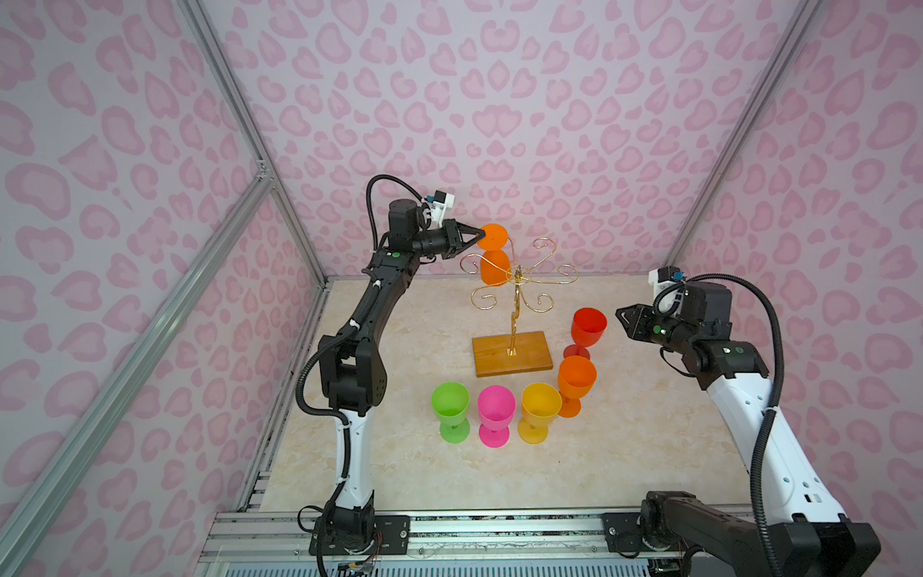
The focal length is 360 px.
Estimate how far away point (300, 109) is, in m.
0.855
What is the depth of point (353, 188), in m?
1.010
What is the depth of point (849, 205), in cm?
66.4
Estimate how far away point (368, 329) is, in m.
0.596
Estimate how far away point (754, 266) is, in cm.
88.9
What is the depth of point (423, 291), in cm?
120.0
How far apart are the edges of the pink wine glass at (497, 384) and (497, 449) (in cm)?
19.8
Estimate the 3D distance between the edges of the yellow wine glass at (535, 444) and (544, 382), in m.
0.196
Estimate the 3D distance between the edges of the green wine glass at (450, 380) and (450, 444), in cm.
19.9
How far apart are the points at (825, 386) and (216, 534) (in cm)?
129.0
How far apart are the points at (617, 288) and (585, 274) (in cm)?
11.4
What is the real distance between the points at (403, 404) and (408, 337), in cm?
21.2
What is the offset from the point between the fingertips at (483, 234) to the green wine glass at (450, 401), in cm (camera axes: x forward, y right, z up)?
-1.2, -7.6, -38.7
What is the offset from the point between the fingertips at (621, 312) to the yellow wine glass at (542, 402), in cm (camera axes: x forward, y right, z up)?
3.4, -16.4, -20.3
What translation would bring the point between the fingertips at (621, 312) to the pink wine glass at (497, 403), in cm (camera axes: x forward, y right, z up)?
5.1, -26.1, -20.9
